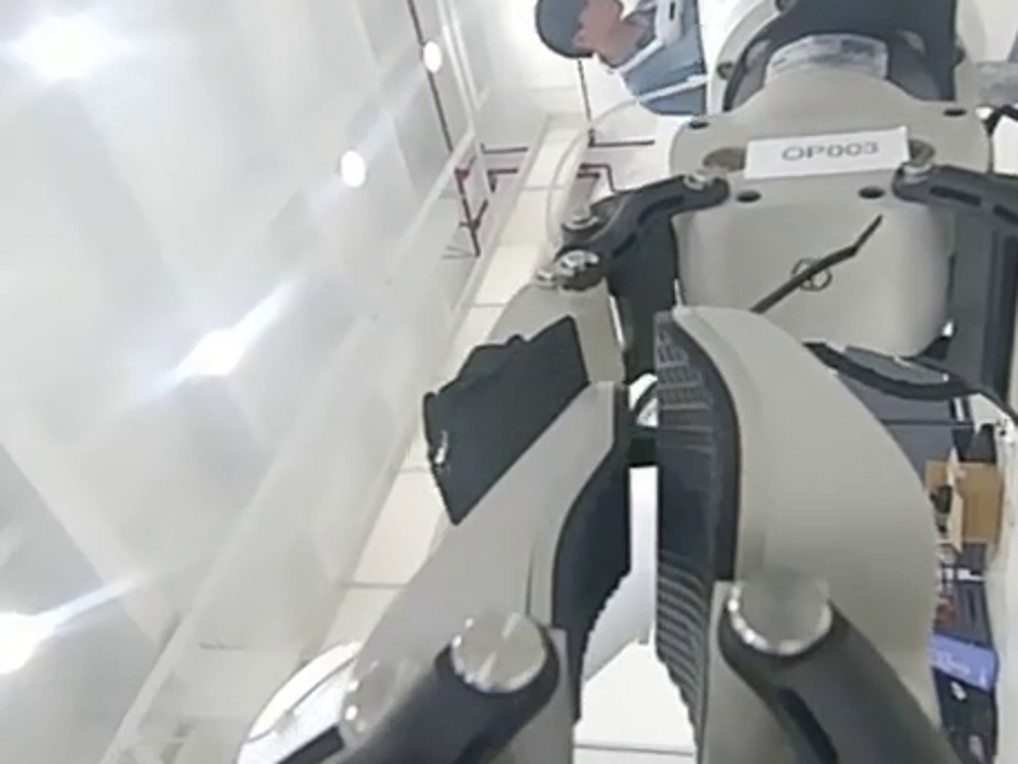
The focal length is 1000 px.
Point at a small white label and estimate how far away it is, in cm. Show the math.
Pixel: (791, 154)
Edge pixels: (746, 158), (906, 149)
Size in the image = sqrt((906 - 746)^2 + (158 - 149)^2) = 160 px
Real size: about 3.5 cm
Depth = focal length * real size / size in the image = 1000 * 3.5 / 160 = 21.9 cm
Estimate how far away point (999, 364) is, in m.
0.19
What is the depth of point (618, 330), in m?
0.20
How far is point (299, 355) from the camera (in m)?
5.47
